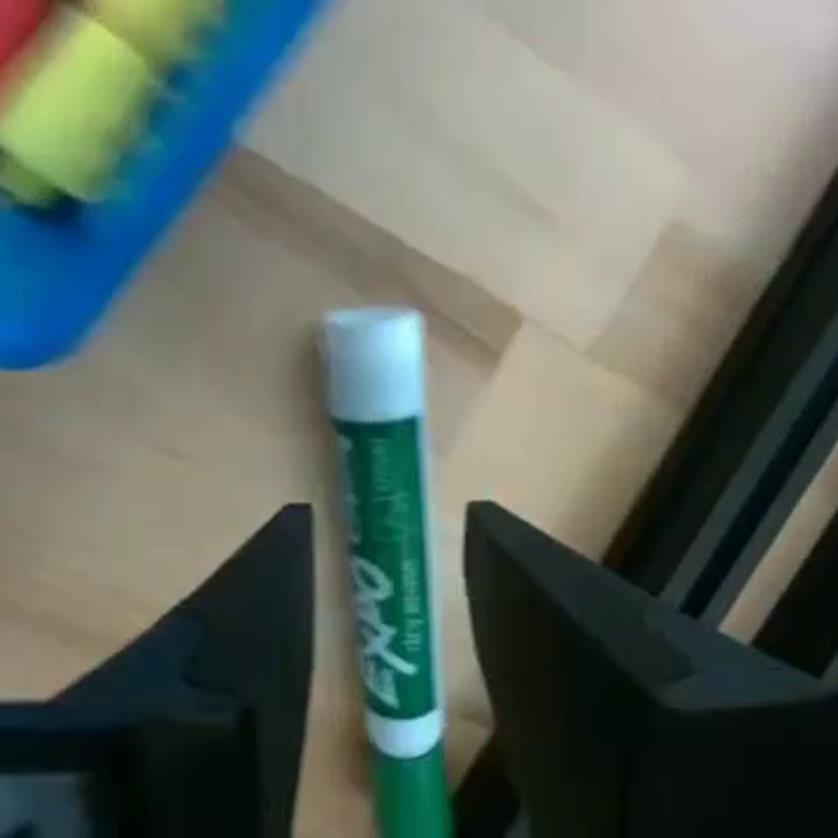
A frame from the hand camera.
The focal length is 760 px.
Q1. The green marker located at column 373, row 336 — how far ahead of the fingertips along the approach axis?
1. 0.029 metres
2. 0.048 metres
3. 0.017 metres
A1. 2

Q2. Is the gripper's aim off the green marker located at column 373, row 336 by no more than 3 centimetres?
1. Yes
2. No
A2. 1

